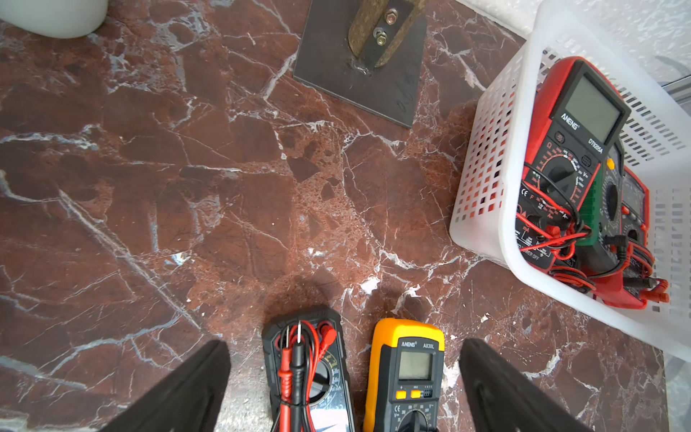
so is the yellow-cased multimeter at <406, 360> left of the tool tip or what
No
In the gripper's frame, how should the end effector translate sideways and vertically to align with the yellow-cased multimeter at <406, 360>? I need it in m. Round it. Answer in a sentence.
The alignment correction needed for the yellow-cased multimeter at <406, 360> in gripper coordinates is 0.06 metres right and 0.12 metres down.
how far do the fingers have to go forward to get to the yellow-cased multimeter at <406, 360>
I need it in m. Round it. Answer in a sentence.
The yellow-cased multimeter at <406, 360> lies ahead of the gripper tips, along the gripper axis, by 0.08 metres.
